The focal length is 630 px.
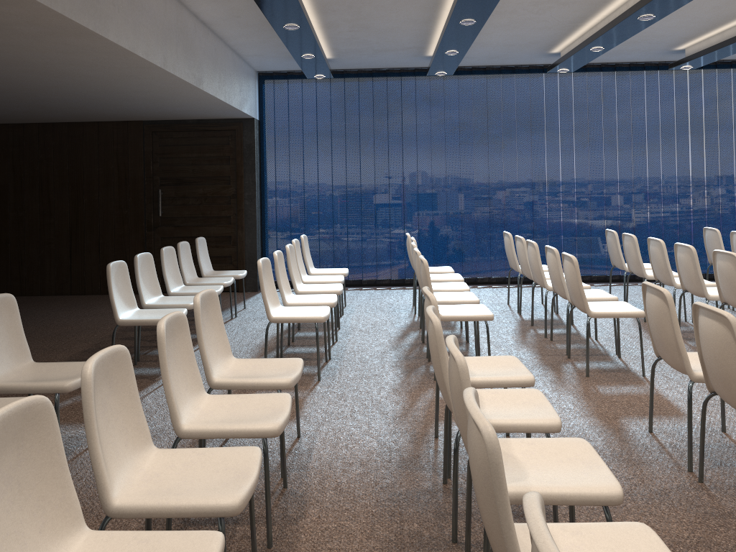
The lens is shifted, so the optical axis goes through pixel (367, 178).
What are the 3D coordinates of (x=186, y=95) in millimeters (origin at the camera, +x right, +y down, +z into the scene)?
(-1932, -881, 6707)

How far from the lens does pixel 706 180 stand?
29.4 ft

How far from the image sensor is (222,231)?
29.3ft

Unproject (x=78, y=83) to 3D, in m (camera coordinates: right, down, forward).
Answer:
(-2.67, -0.88, 5.82)

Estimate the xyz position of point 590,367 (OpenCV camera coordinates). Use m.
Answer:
(1.74, 1.48, 4.94)

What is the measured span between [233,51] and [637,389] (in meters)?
5.73

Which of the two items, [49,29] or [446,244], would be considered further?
[446,244]

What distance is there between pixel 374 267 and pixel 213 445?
5593 millimetres

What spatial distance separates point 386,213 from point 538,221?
2184 millimetres

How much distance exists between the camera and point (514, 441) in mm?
2396

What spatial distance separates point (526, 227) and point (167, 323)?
7032mm

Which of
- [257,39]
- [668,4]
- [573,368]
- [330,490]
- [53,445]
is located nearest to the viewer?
[53,445]

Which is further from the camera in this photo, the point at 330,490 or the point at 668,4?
the point at 668,4

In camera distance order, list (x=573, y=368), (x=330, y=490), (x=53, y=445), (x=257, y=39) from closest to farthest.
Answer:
(x=53, y=445) < (x=330, y=490) < (x=573, y=368) < (x=257, y=39)

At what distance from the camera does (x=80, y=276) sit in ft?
29.3

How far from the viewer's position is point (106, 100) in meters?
6.90

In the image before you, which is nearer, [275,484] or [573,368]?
[275,484]

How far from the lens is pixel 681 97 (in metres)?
9.00

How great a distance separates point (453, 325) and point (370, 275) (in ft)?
8.80

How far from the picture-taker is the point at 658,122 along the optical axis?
9.04 meters

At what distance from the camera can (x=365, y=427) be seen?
12.5ft

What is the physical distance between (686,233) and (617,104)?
209 cm

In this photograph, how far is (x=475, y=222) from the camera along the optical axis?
9081 mm
